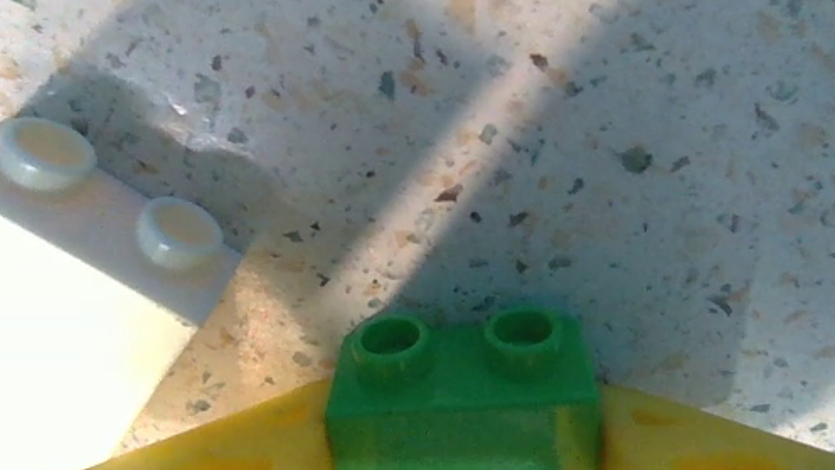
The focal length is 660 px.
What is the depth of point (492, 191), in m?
0.080
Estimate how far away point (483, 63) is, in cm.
7.4
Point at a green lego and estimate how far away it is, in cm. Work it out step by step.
Pixel: (463, 427)
Endpoints: (330, 438), (598, 438)
Apparent size = 598 − 330 = 268 px
True size ≈ 3.1 cm
Depth = focal length × true size ÷ apparent size = 660 × 3.1 ÷ 268 = 7.6 cm
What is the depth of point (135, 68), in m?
0.074
